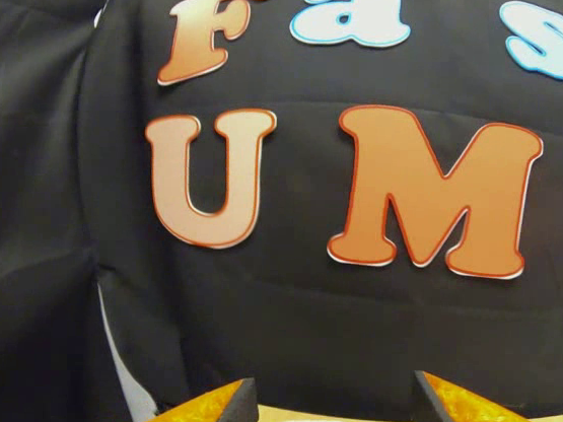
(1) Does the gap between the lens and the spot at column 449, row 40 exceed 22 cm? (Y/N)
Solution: Y
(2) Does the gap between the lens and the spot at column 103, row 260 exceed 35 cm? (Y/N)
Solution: Y
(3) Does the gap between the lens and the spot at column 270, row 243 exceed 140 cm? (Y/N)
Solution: N
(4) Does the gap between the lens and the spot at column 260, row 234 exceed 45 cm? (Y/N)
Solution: Y
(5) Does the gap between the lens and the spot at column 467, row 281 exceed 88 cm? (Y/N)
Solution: N
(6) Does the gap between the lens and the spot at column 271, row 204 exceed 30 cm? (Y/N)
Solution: Y
